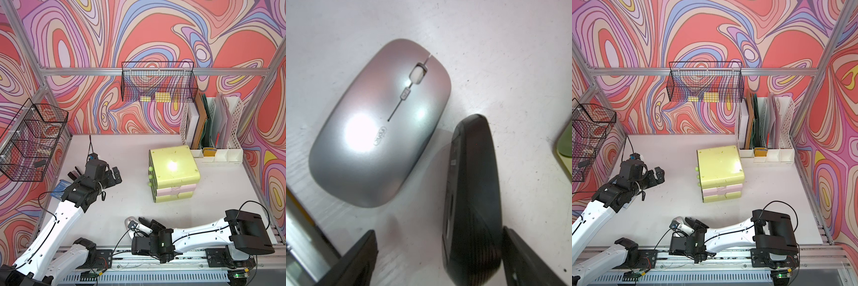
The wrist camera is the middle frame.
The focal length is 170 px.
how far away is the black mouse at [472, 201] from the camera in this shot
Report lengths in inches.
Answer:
3.1 in
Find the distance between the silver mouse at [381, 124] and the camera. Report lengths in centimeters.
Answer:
9.6 cm
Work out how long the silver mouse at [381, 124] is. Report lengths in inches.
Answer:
4.0 in
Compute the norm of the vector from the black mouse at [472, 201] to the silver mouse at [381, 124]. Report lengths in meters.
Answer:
0.063 m
